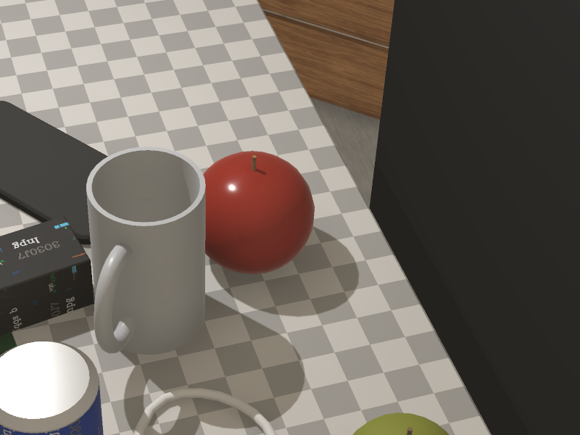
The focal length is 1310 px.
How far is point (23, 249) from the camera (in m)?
0.783
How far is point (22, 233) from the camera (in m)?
0.792
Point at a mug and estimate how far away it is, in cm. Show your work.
Pixel: (147, 250)
Endpoints: (146, 147), (146, 354)
Span in pixels = 354 - 147 = 207 px
True span ≈ 12.3 cm
Distance from the camera = focal length * true span / span in pixels = 1310 * 12.3 / 207 = 77.8 cm
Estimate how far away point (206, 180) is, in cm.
80.2
